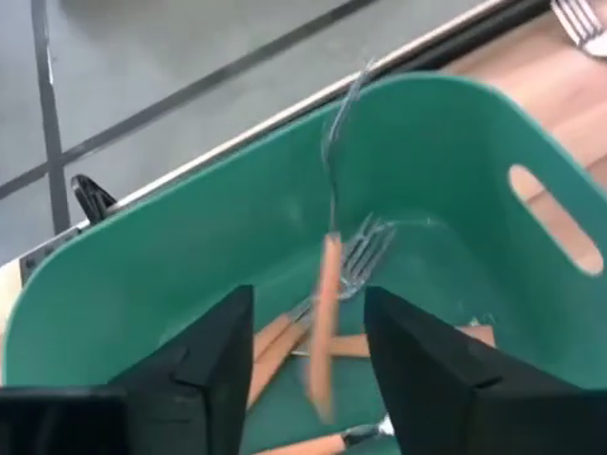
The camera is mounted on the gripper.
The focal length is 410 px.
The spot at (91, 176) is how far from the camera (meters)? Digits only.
1.55
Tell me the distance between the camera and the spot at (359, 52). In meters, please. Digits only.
1.51
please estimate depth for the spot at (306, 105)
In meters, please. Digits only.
0.36
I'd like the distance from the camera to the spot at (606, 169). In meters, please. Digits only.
0.30
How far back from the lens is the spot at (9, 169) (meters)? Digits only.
1.67
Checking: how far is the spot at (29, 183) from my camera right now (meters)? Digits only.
1.61
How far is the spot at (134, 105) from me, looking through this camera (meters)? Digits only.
1.66
